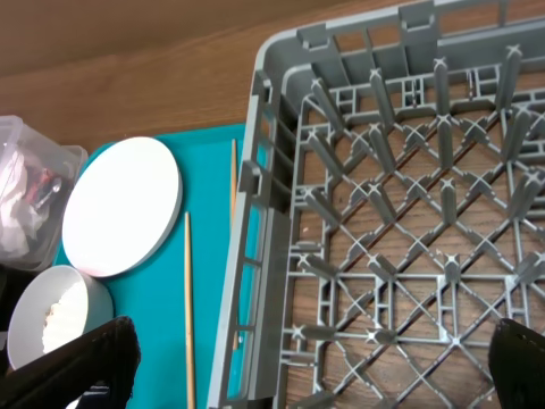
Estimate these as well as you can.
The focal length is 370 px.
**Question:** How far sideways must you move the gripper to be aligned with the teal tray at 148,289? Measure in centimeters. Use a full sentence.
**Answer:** Seen from the wrist camera, the teal tray at 148,289 is offset from the fingertips by 19.3 cm left.

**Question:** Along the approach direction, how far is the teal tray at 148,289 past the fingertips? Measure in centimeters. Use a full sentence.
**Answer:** Only counting the approach direction, the teal tray at 148,289 is forward of the fingertip plane by 27.4 cm.

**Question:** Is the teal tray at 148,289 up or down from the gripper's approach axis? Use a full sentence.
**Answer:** In the tool frame, the vertical direction toward the teal tray at 148,289 is down.

